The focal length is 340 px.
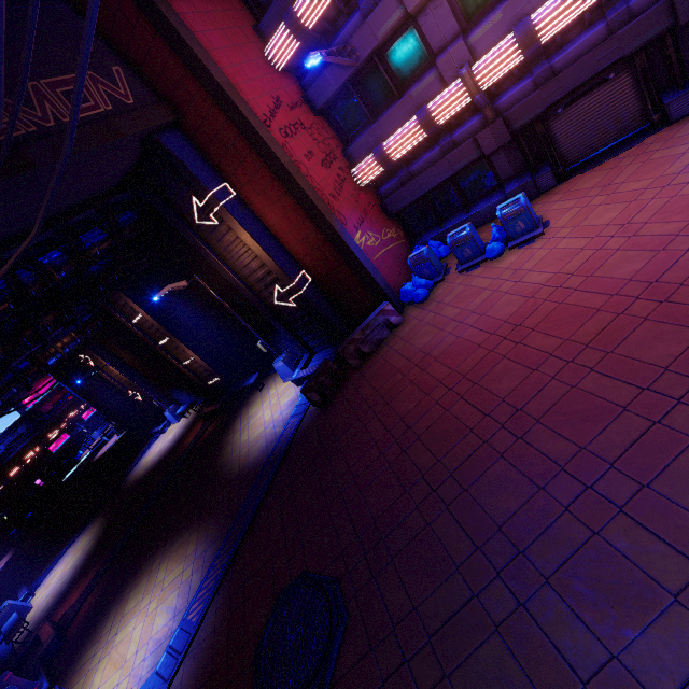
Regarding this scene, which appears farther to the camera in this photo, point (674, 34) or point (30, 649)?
point (30, 649)

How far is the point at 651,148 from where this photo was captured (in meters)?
9.72

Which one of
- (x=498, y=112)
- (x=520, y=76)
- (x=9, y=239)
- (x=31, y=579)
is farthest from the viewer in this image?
(x=31, y=579)

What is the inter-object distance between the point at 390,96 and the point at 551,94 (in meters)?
5.14

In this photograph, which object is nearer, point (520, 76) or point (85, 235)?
point (520, 76)

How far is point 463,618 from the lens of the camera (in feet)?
15.5

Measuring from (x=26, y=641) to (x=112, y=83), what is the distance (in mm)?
20856

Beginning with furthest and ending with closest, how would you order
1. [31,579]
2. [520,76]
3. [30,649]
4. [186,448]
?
[31,579] → [186,448] → [30,649] → [520,76]

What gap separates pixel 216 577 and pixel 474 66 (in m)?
15.9

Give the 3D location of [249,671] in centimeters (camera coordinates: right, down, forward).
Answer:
(-175, 601, 633)

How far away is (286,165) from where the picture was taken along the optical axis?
10367mm

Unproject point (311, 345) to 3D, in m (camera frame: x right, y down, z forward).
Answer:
(-1.40, 0.02, 14.72)

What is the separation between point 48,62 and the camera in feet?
27.5

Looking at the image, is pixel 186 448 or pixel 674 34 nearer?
pixel 674 34

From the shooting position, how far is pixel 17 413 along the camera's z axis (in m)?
32.4

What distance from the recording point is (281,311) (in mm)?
13930

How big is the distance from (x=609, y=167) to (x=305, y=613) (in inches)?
556

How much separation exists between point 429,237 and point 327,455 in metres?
10.0

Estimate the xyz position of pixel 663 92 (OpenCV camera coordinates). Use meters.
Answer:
(9.14, -7.23, 9.86)

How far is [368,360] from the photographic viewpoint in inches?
466

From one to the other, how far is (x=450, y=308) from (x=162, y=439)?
21.1 m

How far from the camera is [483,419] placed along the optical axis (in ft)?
22.6

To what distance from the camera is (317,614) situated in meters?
6.13
